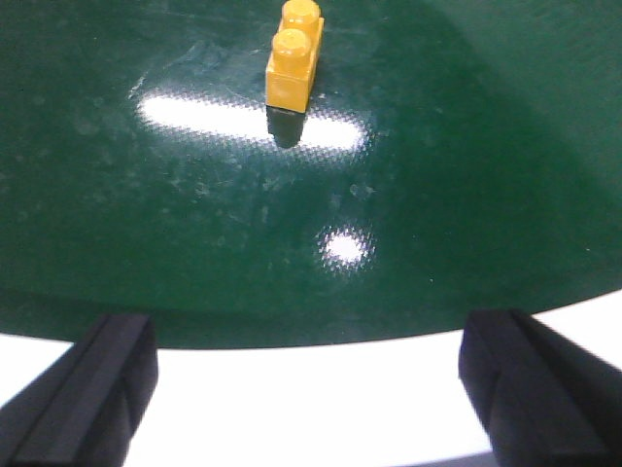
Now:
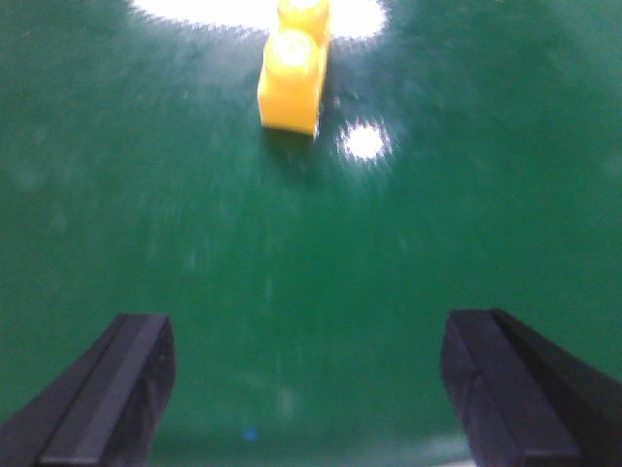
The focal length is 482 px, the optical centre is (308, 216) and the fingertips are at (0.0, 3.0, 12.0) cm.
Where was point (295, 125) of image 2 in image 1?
[291, 105]
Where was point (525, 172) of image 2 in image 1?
[459, 147]
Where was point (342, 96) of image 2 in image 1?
[326, 92]
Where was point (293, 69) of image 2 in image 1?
[293, 50]
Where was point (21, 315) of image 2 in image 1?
[68, 218]
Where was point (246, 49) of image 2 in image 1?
[256, 58]
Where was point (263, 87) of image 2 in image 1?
[270, 67]
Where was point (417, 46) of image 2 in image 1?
[381, 65]
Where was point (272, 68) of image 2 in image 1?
[278, 49]
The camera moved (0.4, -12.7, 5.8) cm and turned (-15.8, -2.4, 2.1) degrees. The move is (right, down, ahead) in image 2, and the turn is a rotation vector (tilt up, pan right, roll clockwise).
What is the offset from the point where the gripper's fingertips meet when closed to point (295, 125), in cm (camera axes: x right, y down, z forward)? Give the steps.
Match in image 1: (291, 105)
Lens distortion: small
With the camera's turn undone = (291, 105) rotated by (15.8, 2.4, -2.1) degrees = (303, -48)
Shift in y = -48 - 125 = -173 px
Pixels from centre = -48 - 216 = -264 px
Depth = (focal length · move down - pixels from centre · move ahead) / shift = (482 · (-12.7) - (-264) · 5.8) / (-173) = (-6121.4 - (-1531.2)) / (-173) = -4590.2 / (-173) = 26.5 cm
Right of the camera = (x - centre x) · depth / focal length = (295 - 308) · 26.5 / 482 = -0.7 cm
Down from the camera = (y - centre y) · depth / focal length = (125 - 216) · 26.5 / 482 = -5.0 cm
Offset = (right, down, depth) - fingertips = (-0.7, -5.0, 26.5) - (0.0, 3.0, 12.0) = (-0.7, -8.0, 14.5) cm
If I closed now, would that point be between the fingertips? no
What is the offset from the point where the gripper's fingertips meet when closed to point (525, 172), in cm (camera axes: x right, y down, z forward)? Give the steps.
Match in image 1: (459, 147)
Lens distortion: small
With the camera's turn undone = (459, 147) rotated by (15.8, 2.4, -2.1) degrees = (490, -7)
Shift in y = -7 - 172 = -179 px
Pixels from centre = -7 - 216 = -223 px
Depth = (focal length · move down - pixels from centre · move ahead) / shift = (482 · (-12.7) - (-223) · 5.8) / (-179) = (-6121.4 - (-1293.4)) / (-179) = -4828 / (-179) = 27.0 cm
Right of the camera ≈ 12.0 cm
Down from the camera ≈ -2.4 cm
Offset = (right, down, depth) - fingertips = (12.0, -2.4, 27.0) - (0.0, 3.0, 12.0) = (12.0, -5.4, 15.0) cm
If I closed now, would that point be between the fingertips? no
